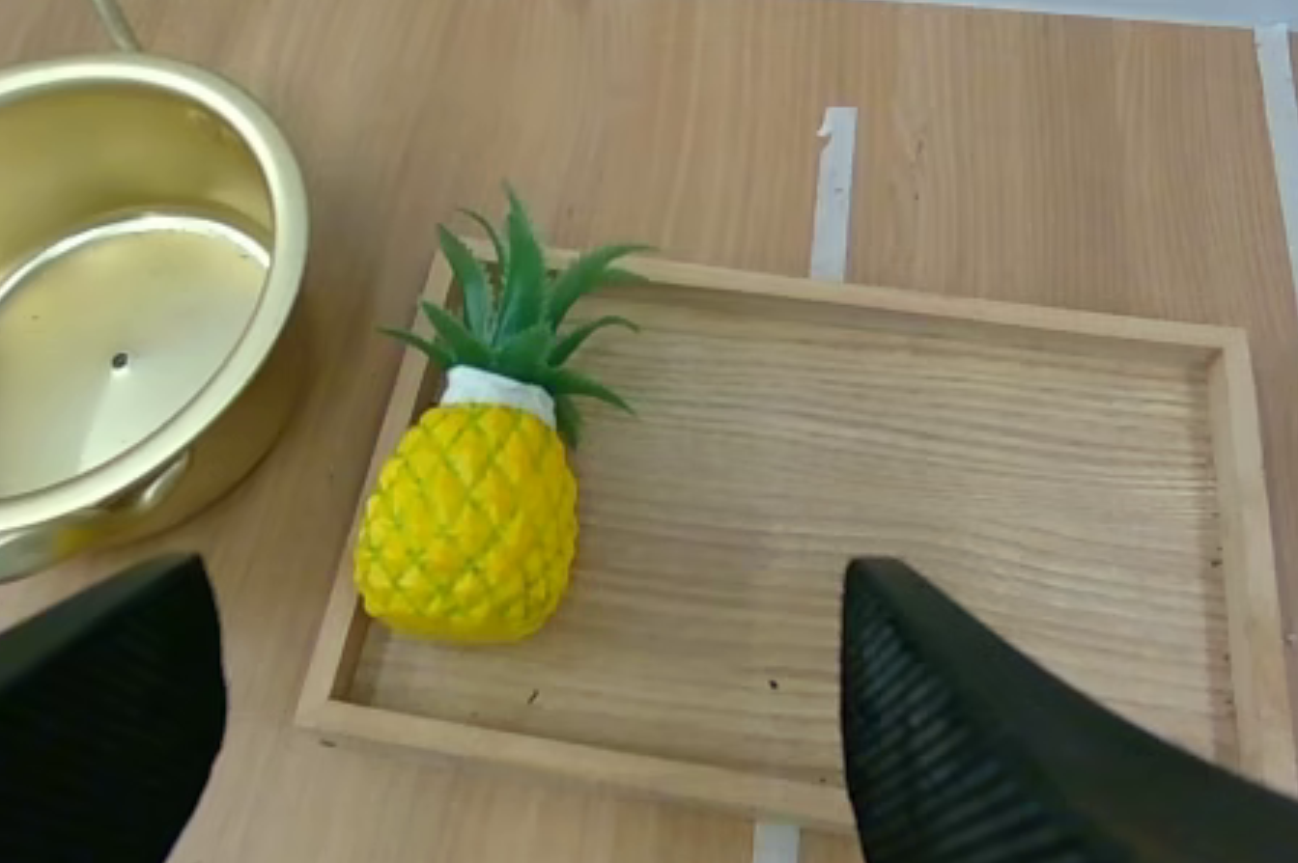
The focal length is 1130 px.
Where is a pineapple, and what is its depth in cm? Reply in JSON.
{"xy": [467, 502], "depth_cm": 28.6}
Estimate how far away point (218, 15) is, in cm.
46.7
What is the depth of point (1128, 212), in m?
0.398
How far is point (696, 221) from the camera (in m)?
0.405
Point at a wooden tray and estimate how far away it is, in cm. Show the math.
Pixel: (969, 496)
Opposite edges: (782, 852), (851, 289)
Size in pixels = √((851 − 782)² + (852 − 289)²) = 567 px
Actual size ≈ 16.6 cm
Distance = focal length × actual size / size in pixels = 1130 × 16.6 / 567 = 33.1 cm
